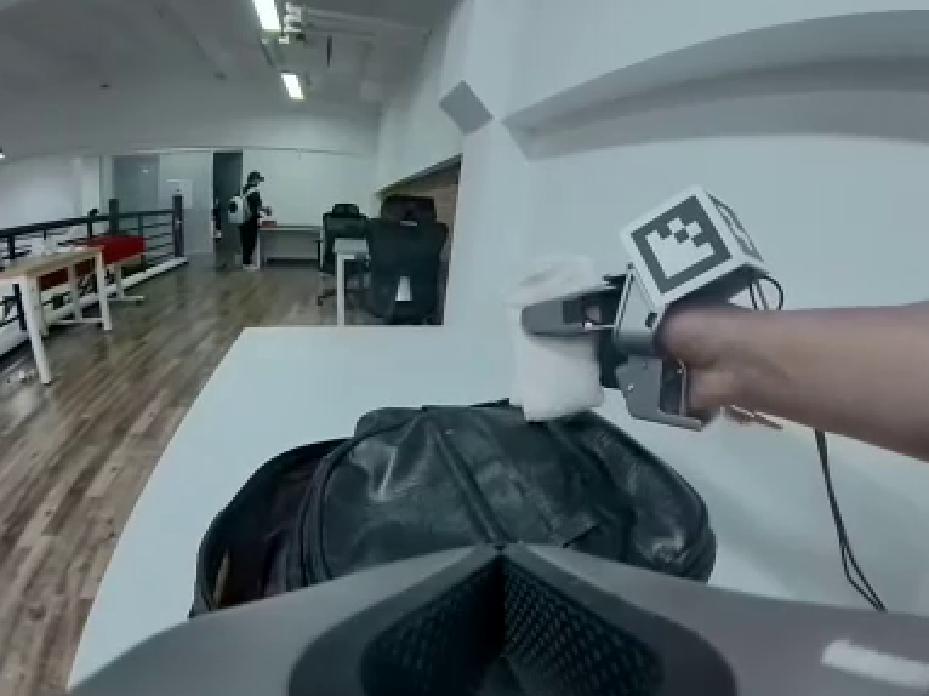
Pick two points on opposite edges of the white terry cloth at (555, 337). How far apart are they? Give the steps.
Actual size ≈ 7.6 cm
Edges: (513, 339), (596, 337)
Apparent size = √((596 − 513)² + (339 − 337)²) = 83 px
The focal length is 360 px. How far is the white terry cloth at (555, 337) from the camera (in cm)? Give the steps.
Depth = focal length × actual size / apparent size = 360 × 7.6 / 83 = 33.0 cm
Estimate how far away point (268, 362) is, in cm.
58.0
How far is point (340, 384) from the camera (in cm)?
54.6
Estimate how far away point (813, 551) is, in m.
0.322
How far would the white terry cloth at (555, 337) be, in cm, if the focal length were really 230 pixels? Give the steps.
Depth = focal length × actual size / apparent size = 230 × 7.6 / 83 = 21.1 cm
